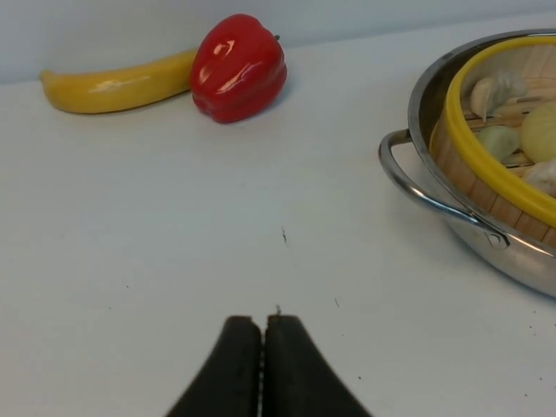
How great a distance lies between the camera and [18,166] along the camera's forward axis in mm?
519

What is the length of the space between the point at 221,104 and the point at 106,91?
4.09 inches

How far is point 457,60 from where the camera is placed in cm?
50.6

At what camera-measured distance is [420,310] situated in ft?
1.37

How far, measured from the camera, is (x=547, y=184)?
0.42m

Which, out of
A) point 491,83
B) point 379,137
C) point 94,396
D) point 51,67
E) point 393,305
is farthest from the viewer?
point 51,67

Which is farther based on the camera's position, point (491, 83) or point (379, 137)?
point (379, 137)

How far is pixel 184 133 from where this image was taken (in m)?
0.55

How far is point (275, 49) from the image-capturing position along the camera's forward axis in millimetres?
539

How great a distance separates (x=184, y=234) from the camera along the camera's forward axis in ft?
1.53

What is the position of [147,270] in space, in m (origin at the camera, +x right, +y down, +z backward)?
(-0.090, 0.043, -0.440)

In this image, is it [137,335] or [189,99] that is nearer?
[137,335]

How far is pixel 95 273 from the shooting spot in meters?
0.44

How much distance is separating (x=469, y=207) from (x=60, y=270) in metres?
0.27

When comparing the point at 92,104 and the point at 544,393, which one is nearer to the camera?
the point at 544,393

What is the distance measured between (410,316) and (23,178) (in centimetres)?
31.8

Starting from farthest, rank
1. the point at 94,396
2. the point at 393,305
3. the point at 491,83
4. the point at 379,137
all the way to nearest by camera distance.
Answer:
the point at 379,137 → the point at 491,83 → the point at 393,305 → the point at 94,396

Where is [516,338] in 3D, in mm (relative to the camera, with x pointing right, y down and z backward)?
(147, 80, -405)

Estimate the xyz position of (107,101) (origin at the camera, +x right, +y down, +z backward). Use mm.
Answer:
(-149, -94, -553)

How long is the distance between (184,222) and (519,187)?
0.23 m

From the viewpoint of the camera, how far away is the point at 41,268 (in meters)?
0.44

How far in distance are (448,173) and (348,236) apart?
0.08 m

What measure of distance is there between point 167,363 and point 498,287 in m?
0.22
